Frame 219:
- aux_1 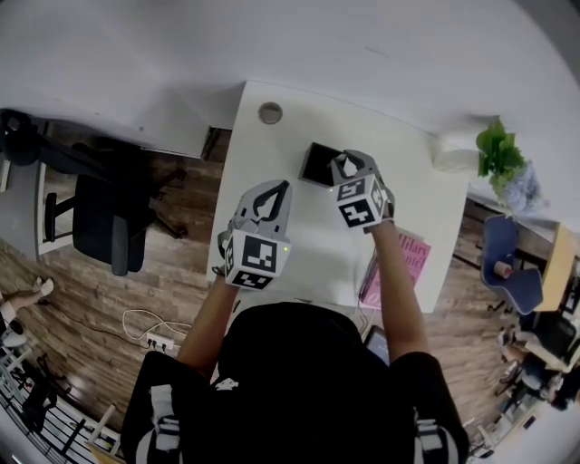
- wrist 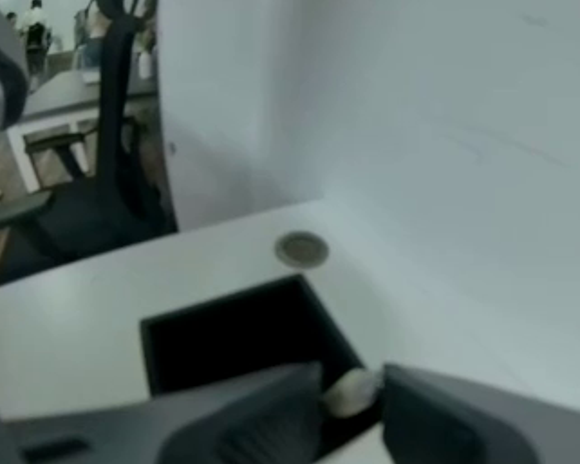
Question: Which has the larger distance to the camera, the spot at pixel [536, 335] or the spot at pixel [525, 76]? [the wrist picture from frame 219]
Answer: The spot at pixel [536, 335].

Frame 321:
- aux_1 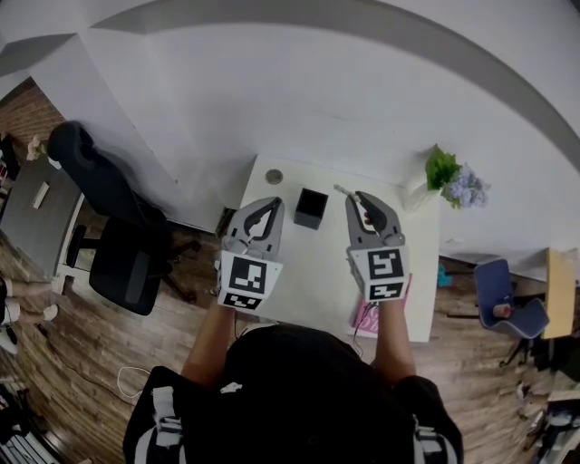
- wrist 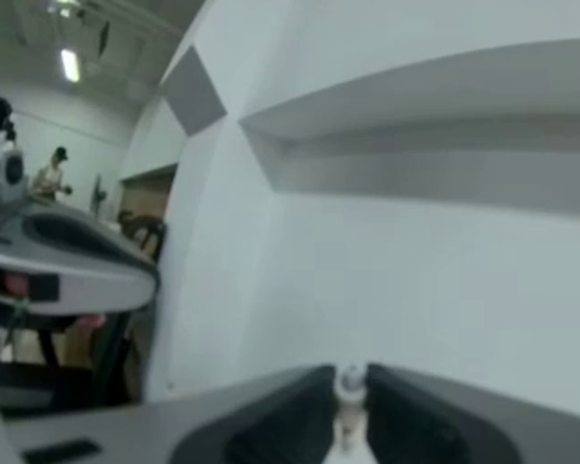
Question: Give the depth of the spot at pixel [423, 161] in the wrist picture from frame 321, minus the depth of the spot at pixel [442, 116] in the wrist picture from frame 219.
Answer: 197 mm.

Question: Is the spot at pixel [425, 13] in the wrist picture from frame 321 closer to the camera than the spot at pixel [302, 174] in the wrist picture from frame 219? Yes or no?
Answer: Yes.

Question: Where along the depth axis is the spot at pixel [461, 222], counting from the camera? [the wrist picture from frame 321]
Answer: About 349 mm.

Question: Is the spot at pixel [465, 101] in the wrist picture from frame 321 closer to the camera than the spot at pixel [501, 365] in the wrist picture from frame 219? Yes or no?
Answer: No.

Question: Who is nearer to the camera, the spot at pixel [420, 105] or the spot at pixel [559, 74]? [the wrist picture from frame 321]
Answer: The spot at pixel [559, 74].

